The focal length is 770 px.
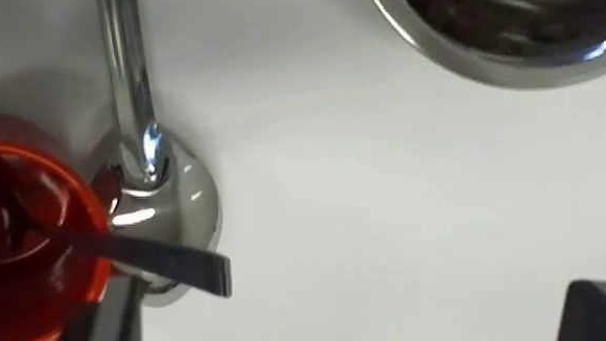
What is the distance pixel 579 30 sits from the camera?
0.389 m

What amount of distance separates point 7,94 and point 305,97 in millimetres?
149

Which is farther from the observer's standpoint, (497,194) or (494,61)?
(497,194)

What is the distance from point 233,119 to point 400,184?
10.7 centimetres

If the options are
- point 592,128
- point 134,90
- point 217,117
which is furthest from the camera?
point 592,128

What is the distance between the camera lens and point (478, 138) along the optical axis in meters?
0.450

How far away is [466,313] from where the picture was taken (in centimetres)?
48.4

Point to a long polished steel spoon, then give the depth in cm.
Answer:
(124,18), 34.7 cm

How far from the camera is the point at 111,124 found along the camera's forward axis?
0.368m

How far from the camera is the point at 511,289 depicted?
492mm

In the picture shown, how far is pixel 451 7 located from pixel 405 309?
0.180 metres

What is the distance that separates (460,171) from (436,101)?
0.045m

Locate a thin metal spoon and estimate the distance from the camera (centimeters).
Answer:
[161, 258], 25.5 centimeters

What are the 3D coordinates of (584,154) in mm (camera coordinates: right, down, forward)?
(165, -9, 482)

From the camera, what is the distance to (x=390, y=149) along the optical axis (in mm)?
430

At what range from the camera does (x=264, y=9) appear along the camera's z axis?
382 mm

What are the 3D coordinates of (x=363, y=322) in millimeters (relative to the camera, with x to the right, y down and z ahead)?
(35, 90, 457)

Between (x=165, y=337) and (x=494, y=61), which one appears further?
(x=165, y=337)

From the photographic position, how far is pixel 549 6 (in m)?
0.403
